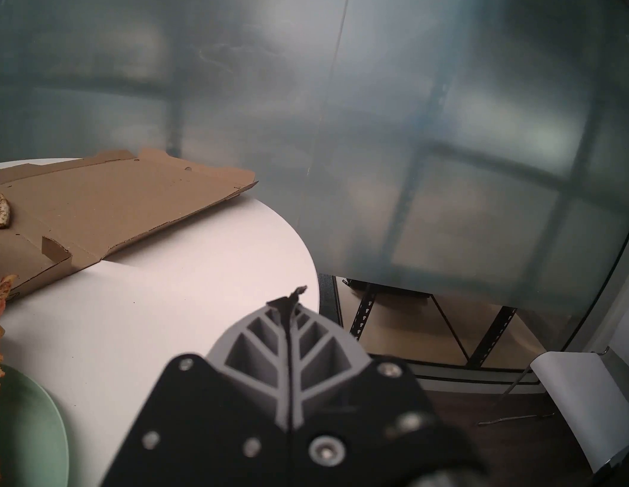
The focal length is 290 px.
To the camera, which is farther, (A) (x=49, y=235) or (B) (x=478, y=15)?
(B) (x=478, y=15)

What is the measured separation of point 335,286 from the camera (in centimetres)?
165.2

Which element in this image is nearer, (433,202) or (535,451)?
(433,202)

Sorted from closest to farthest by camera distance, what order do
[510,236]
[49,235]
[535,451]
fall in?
1. [49,235]
2. [510,236]
3. [535,451]

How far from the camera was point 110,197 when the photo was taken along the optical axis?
51.2 cm

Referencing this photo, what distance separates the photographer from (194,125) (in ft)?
2.614

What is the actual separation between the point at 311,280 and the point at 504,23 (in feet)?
2.891

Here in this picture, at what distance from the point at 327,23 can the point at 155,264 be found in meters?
0.724

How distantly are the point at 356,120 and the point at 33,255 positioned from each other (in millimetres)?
780

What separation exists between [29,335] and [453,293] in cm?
114.6

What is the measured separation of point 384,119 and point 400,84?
0.335 feet

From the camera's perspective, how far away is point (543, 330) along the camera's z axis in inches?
61.06

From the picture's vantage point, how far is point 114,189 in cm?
55.0

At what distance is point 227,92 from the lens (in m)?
0.758

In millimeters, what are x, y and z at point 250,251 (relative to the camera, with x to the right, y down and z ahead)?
(-103, 14, 467)

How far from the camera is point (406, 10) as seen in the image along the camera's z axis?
66.8 cm

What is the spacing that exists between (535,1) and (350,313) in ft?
4.657

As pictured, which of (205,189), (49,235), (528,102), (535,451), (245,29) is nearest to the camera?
(49,235)

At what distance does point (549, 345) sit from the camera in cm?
140.8

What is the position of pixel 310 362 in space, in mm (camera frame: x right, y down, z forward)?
(-1, 36, 87)

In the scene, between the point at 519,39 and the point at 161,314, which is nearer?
the point at 161,314

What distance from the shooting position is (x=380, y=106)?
77.9cm

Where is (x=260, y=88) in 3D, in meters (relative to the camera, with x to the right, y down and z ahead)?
(-0.144, -0.428, 0.755)
